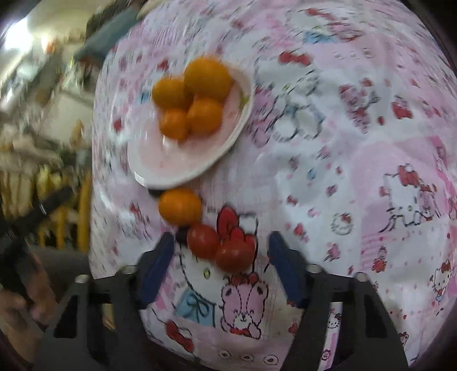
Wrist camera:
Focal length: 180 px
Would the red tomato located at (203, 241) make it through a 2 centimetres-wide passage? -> no
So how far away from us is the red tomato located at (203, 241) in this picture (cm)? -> 15.1 centimetres
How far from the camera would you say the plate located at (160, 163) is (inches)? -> 8.9 inches
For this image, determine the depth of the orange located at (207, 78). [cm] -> 17.0 centimetres
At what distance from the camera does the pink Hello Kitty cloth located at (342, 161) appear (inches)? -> 4.9 inches
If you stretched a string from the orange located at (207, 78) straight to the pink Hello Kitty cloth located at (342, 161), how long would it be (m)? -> 0.164 metres
